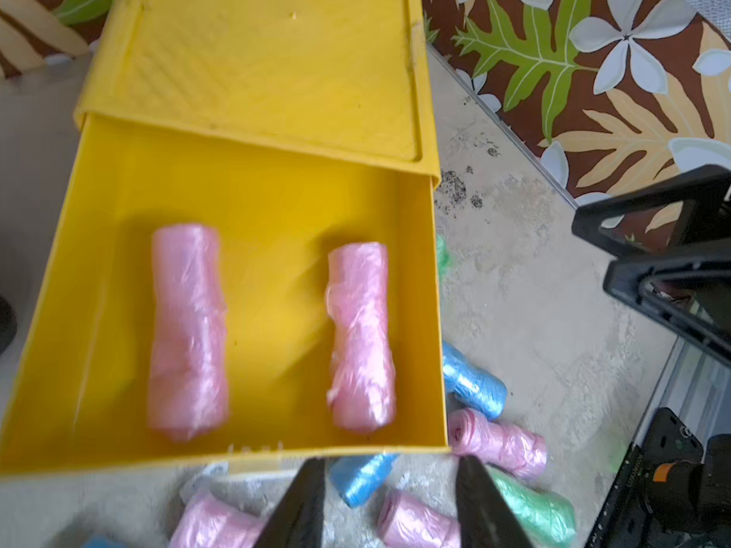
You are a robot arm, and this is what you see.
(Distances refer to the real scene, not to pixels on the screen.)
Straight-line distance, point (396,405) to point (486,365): two hundred forty millimetres.
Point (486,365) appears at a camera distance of four hundred fifty-two millimetres.
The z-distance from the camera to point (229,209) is two hundred sixty-two millimetres.
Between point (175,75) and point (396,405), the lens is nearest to point (175,75).
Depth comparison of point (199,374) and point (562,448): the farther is point (562,448).
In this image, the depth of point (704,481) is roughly three hundred sixty-four millimetres.
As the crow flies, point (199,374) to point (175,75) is one hundred forty-five millimetres.
